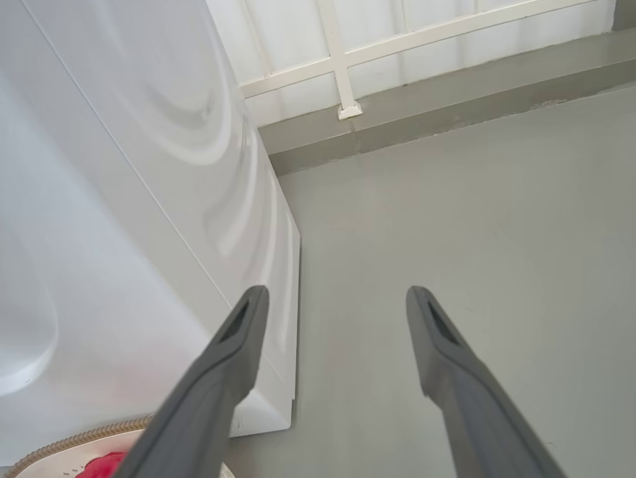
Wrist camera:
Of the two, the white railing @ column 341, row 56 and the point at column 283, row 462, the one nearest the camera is the point at column 283, row 462.
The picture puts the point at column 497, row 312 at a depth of 52 centimetres.
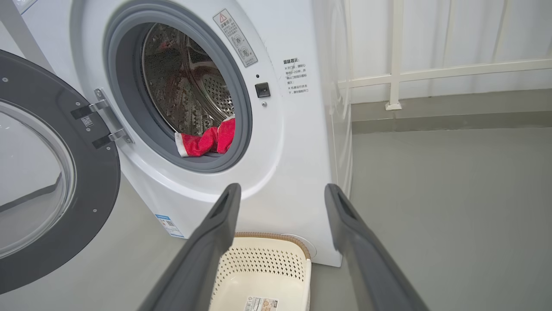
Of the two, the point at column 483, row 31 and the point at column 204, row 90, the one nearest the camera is the point at column 204, row 90.
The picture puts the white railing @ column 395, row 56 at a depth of 94 centimetres.
